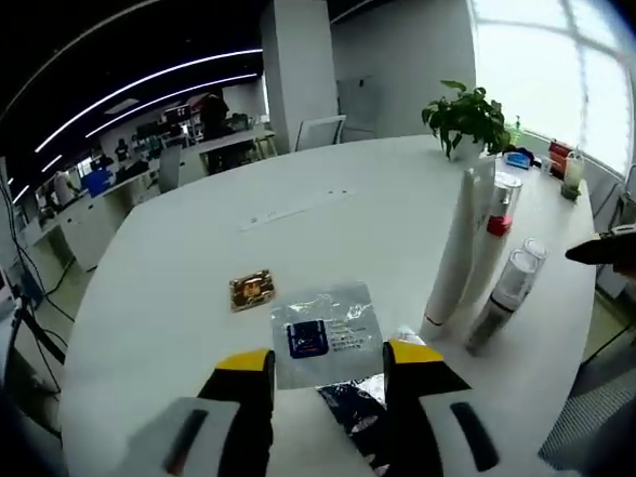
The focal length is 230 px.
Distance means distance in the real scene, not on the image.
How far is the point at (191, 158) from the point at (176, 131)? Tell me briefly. Close to 2.4m.
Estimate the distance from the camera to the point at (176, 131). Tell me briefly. Looks like 3.3m.
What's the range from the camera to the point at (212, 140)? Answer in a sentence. I'd estimate 2.9m.
